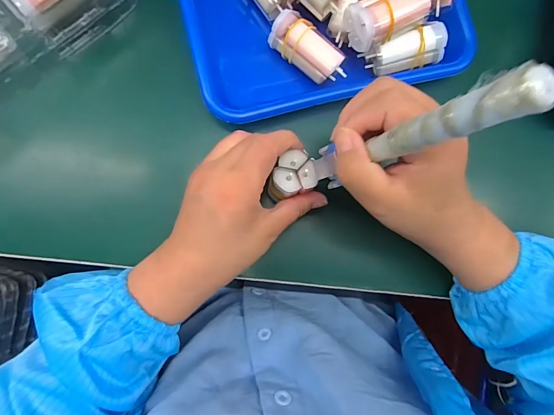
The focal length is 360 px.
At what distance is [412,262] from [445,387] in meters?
0.103

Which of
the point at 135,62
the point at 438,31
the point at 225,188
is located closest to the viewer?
the point at 225,188

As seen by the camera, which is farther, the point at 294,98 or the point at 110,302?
the point at 294,98

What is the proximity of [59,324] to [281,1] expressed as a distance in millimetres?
310

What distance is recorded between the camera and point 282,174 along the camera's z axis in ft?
0.875

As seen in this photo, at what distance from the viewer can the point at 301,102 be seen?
1.022 ft

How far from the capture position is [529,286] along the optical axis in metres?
0.248

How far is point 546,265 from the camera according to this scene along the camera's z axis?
0.250 meters

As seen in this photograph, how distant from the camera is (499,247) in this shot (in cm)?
24.9

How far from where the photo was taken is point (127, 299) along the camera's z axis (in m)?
0.268

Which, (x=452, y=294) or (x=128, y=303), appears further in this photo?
(x=452, y=294)

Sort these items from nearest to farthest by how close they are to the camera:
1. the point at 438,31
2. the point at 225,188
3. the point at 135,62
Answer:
the point at 225,188
the point at 438,31
the point at 135,62

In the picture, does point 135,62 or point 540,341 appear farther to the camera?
point 135,62

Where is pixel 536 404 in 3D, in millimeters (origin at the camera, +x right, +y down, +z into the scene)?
(205, 155, 281)

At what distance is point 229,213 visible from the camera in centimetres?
24.3

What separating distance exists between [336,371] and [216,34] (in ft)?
1.007

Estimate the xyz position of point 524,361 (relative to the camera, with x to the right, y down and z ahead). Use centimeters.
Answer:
(18.5, 11.5, 26.6)

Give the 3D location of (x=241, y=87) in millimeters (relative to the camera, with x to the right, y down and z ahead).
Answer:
(-32, -109, 318)

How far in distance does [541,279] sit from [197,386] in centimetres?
26.8

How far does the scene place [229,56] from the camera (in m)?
0.324

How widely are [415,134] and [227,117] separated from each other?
6.87 inches

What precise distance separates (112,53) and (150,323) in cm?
26.4

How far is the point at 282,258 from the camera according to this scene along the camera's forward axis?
355mm
